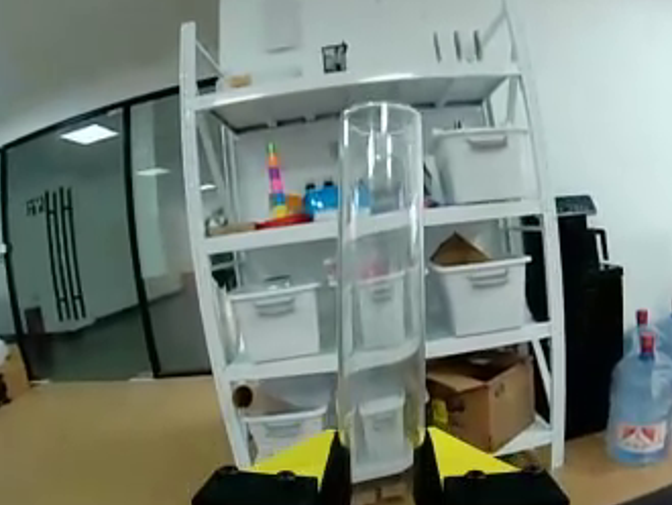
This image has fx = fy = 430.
what is distance of the spot at pixel (58, 495) to the camera
Measure in centimeters. Number only.
146
Hey, which is nearer the camera, the spot at pixel (90, 51) or the spot at pixel (499, 49)?
spot at pixel (499, 49)
Order the spot at pixel (532, 13) and the spot at pixel (176, 11) by distance to the camera: which is closest?
spot at pixel (532, 13)
